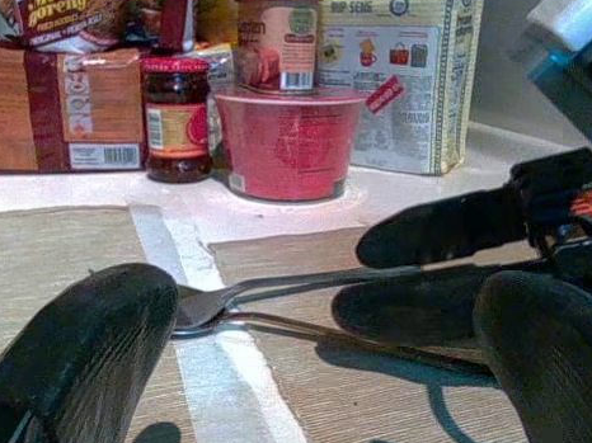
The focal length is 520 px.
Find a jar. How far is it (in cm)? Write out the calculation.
Location: (174, 85)
Endpoints: (175, 59), (179, 182)
Apparent span = √((179 − 175)² + (182 − 59)²) = 123 px
Physical span ≈ 10.3 cm
Distance = focal length × physical span / apparent span = 520 × 10.3 / 123 = 43.5 cm
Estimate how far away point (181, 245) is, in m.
0.328
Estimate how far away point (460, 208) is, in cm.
23.2
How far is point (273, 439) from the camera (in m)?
0.174
